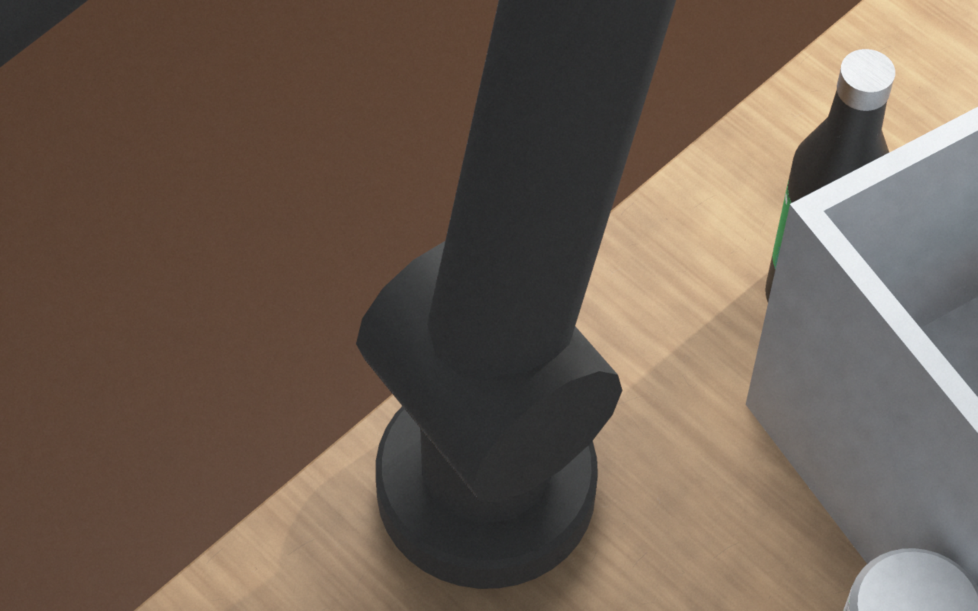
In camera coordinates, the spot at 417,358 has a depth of 3.8 feet.
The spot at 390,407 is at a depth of 4.5 feet.
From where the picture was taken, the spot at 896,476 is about 4.0 feet away.
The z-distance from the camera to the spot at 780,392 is 4.3 feet.
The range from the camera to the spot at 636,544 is 4.3 feet.
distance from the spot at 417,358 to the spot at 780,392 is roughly 0.8 feet
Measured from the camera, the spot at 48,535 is 7.3 feet away.
